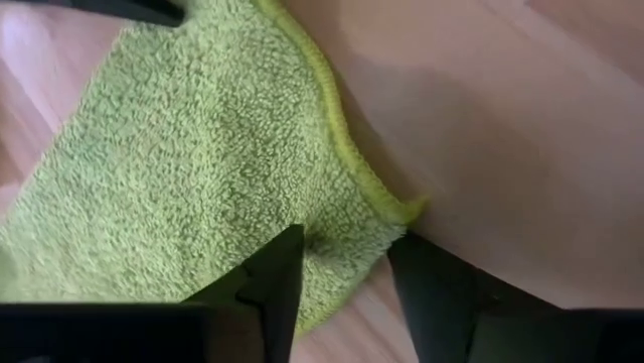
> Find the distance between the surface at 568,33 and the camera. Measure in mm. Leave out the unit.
77
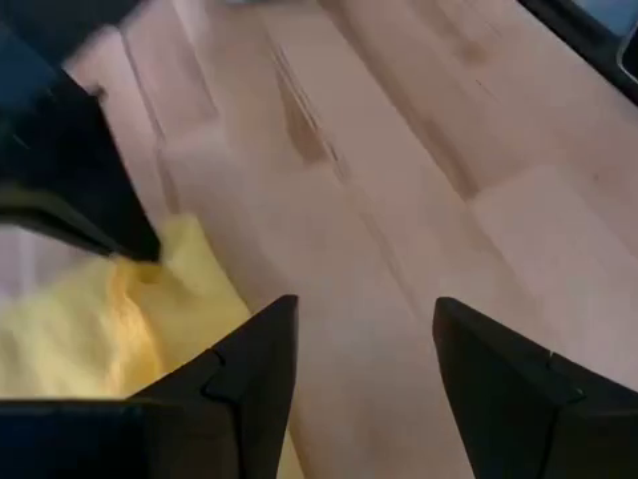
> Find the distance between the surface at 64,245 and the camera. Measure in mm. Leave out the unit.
238
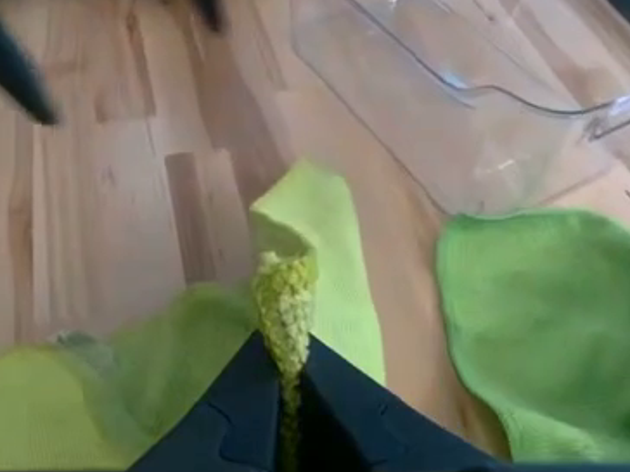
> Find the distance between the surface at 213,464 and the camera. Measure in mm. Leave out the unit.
57
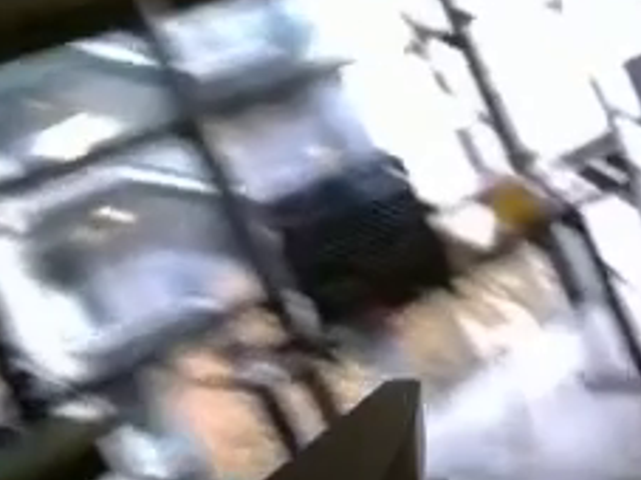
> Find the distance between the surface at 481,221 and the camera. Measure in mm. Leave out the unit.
3200
